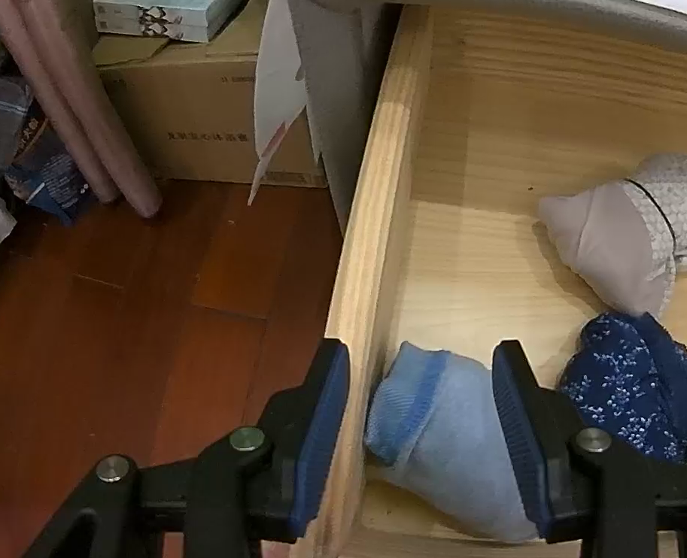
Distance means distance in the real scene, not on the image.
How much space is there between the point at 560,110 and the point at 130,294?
603mm

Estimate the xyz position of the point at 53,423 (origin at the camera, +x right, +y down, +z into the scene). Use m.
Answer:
(-0.441, 0.225, 0.572)

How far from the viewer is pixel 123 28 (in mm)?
494

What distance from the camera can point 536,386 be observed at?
0.093 m

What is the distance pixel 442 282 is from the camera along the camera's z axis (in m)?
0.234

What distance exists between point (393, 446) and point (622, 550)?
0.378 ft

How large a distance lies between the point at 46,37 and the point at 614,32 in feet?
1.519

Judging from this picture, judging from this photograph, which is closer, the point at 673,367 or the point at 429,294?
the point at 673,367

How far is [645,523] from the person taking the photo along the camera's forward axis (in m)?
0.051

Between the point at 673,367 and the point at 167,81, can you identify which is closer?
the point at 673,367

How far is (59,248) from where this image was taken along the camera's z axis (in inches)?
26.95

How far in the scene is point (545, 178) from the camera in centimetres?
25.0

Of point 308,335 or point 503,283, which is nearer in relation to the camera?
point 503,283

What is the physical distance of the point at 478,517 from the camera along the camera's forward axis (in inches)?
5.98

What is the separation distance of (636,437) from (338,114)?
0.203 metres

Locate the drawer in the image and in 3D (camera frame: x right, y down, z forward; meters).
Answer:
(397, 190), at (0.022, -0.035, 0.183)

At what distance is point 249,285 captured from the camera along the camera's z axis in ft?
2.020

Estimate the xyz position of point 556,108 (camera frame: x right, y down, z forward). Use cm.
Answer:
(14.1, -11.3, 27.0)
